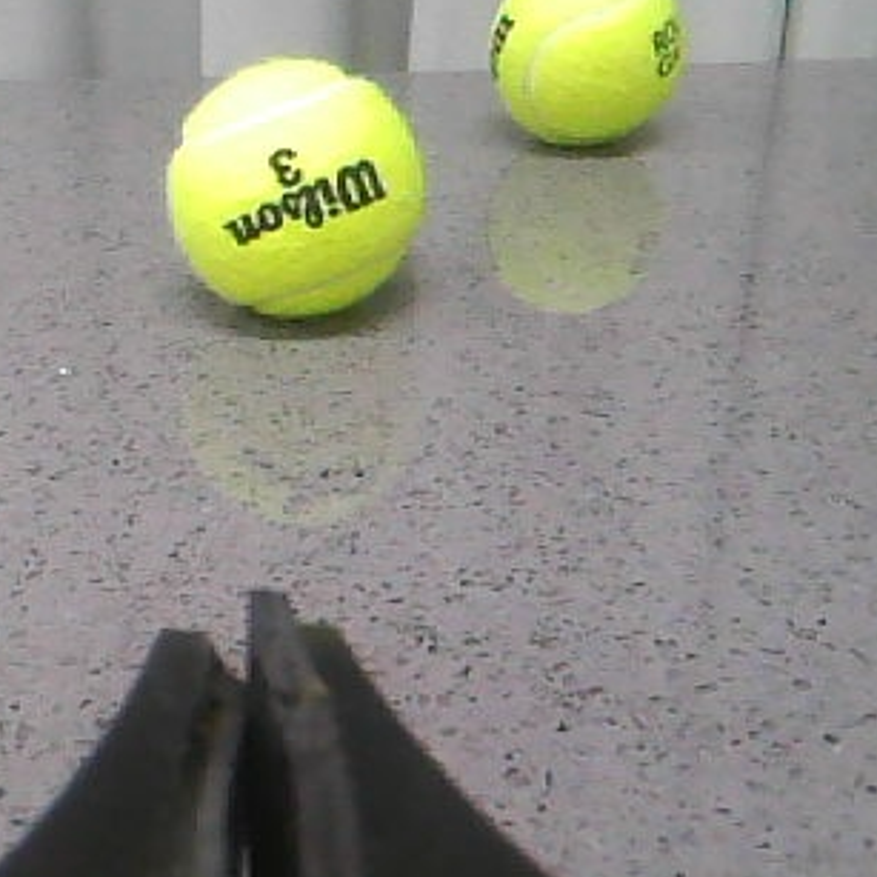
Measure the width of the Wilson ball @ (x=298, y=187) from the image. (Unit: inches)
Answer:
2.7
the depth at the Wilson ball @ (x=298, y=187), in inches?
Answer:
14.1
